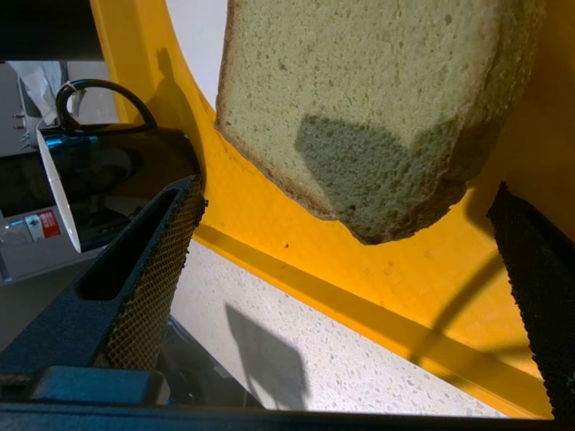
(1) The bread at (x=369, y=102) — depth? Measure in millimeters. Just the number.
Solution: 112
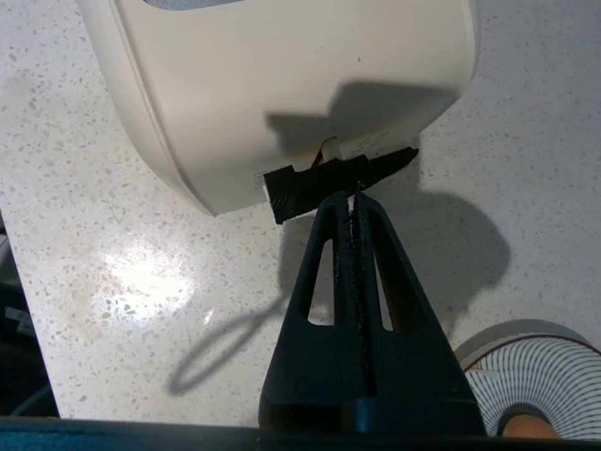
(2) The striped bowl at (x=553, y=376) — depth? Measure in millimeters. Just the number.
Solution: 295
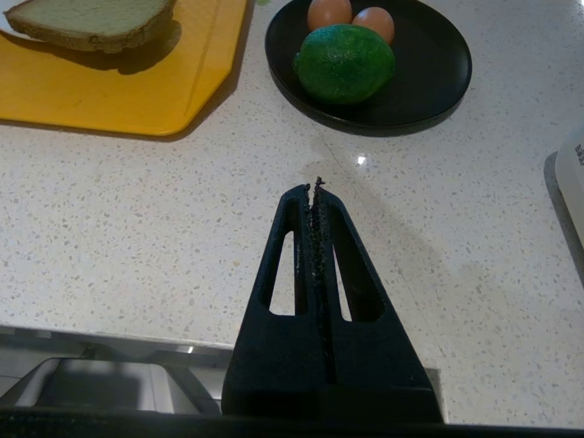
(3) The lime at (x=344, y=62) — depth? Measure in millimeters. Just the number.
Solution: 322
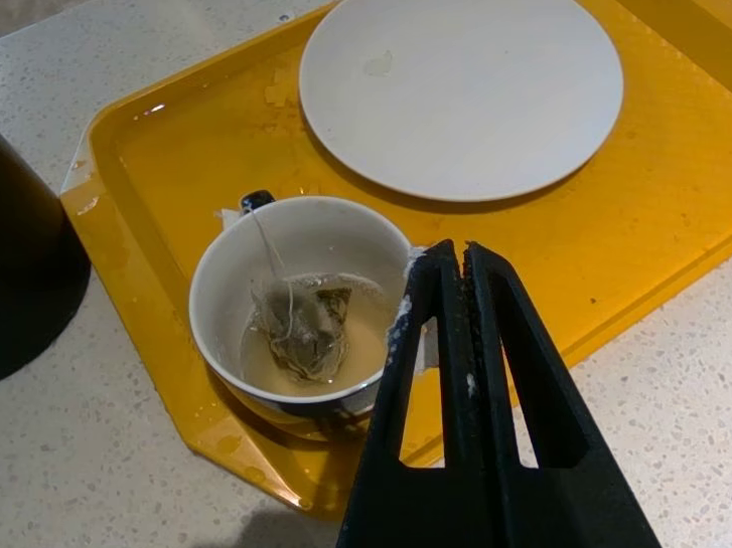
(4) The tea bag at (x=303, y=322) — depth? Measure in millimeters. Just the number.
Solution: 303
